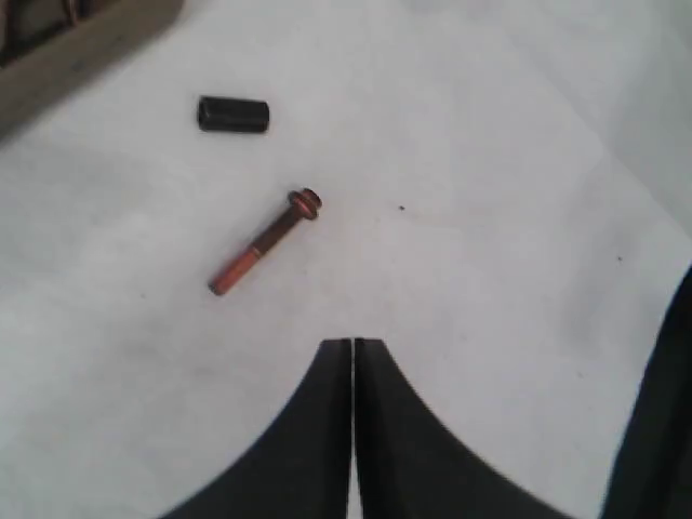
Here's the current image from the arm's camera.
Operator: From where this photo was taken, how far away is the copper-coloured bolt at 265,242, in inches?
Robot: The camera is 11.4 inches from the copper-coloured bolt at 265,242.
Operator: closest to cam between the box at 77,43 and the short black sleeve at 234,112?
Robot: The box is nearer.
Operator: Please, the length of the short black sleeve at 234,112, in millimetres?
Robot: I'd put the short black sleeve at 234,112 at 39 millimetres.
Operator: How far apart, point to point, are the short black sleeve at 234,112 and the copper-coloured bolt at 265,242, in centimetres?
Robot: Roughly 7.2 centimetres.
